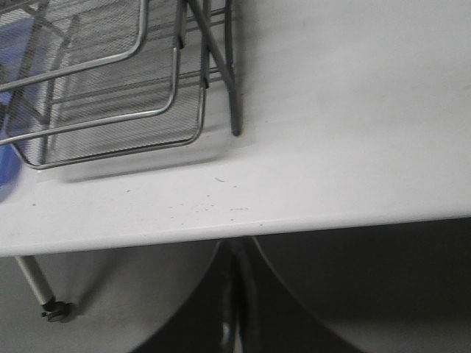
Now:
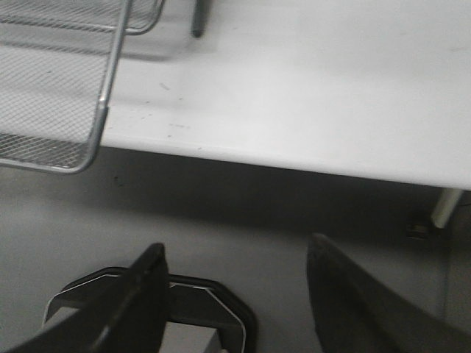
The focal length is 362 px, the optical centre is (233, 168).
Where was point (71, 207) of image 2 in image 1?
hidden
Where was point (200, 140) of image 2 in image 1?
[258, 217]
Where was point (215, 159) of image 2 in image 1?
[276, 231]
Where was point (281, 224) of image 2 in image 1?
[379, 308]
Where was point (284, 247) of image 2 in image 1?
[391, 335]
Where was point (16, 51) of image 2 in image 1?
[102, 182]
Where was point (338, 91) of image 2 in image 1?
[373, 144]
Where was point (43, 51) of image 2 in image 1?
[122, 178]
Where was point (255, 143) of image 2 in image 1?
[309, 207]
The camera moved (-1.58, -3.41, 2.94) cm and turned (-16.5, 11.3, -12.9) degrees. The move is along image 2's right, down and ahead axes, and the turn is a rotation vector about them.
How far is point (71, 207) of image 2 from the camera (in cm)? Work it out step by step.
Same point in image 1: hidden, so can't triangulate
Depth ≈ 107.3 cm
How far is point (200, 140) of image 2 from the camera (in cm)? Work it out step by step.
Same point in image 1: (258, 217)
Lens distortion: small
Corrected for the turn = (258, 217) rotated by (16.5, -11.3, 12.9) degrees = (187, 109)
Shift in y = 109 - 140 = -31 px
Pixels from centre = 109 - 168 = -59 px
Depth = (focal length · move down - pixels from centre · move ahead) / shift = (362 · (-3.41) - (-59) · 2.94) / (-31) = (-1234.42 - (-173.46)) / (-31) = -1060.96 / (-31) = 34.2 cm
